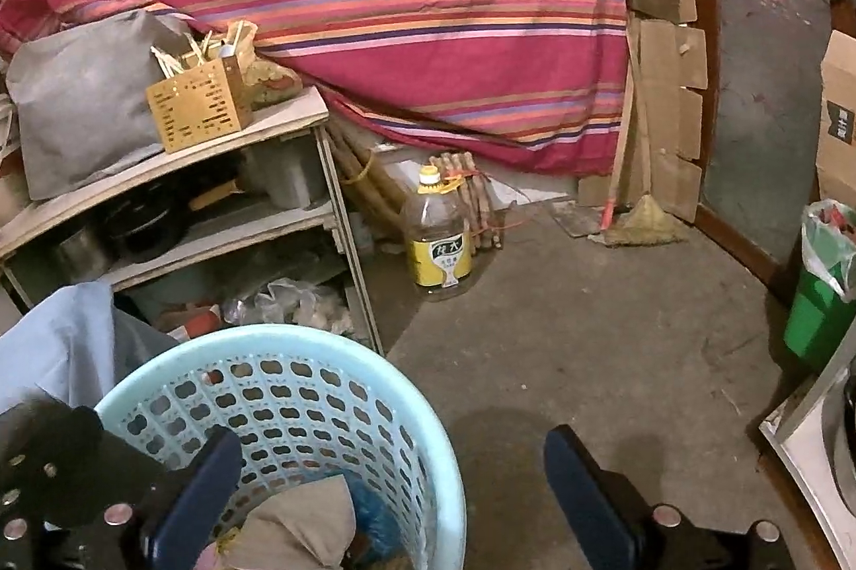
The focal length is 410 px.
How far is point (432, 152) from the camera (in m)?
1.09
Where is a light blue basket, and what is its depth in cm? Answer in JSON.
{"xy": [309, 401], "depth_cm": 29.0}
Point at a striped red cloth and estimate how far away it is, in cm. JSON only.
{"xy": [460, 25], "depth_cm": 79.7}
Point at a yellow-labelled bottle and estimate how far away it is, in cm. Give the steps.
Location: (438, 236)
Endpoints: (405, 237), (467, 226)
Size in the image = √((467 - 405)² + (237 - 226)²) = 63 px
True size ≈ 15.4 cm
Distance = focal length × true size / size in the image = 410 × 15.4 / 63 = 100.2 cm
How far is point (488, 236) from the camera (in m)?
1.18
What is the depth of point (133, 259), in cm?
72.9
